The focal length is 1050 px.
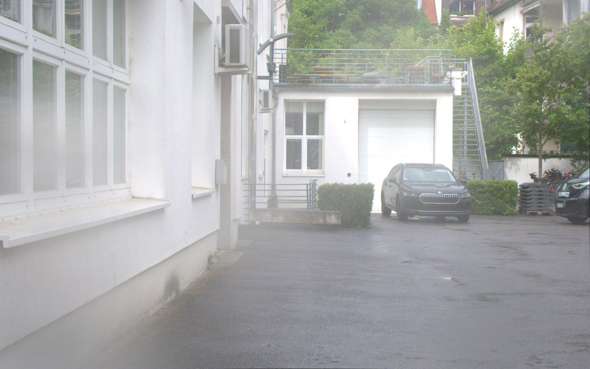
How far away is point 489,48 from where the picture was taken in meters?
44.1

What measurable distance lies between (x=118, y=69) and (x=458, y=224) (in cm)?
1770

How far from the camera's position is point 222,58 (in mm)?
13298

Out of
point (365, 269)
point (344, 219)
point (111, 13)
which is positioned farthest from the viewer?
point (344, 219)

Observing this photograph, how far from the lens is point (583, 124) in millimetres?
42521

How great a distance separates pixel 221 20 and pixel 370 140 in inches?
819

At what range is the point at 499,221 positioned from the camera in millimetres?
27455

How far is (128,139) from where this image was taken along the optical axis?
963 cm

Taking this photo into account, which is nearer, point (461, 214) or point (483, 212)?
point (461, 214)

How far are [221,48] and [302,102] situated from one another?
67.8 ft

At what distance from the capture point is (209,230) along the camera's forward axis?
12.4 meters

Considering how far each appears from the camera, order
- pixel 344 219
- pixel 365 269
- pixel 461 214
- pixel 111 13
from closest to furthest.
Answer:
pixel 111 13 < pixel 365 269 < pixel 344 219 < pixel 461 214

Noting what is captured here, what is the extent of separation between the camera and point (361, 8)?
63.6m

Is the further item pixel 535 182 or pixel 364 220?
pixel 535 182

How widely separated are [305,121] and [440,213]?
44.5ft

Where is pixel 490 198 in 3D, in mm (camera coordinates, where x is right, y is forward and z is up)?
(5803, 30972, -520)

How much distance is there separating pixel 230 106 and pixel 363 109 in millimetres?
17115

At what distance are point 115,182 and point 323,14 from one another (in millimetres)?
54603

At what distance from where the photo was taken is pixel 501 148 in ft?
145

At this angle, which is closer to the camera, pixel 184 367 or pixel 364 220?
pixel 184 367

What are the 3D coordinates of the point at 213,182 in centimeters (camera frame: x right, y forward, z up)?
(-99, 1321, -2)

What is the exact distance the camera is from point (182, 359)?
747cm

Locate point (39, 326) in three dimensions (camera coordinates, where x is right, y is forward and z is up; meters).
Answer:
(-1.35, 5.60, -0.77)
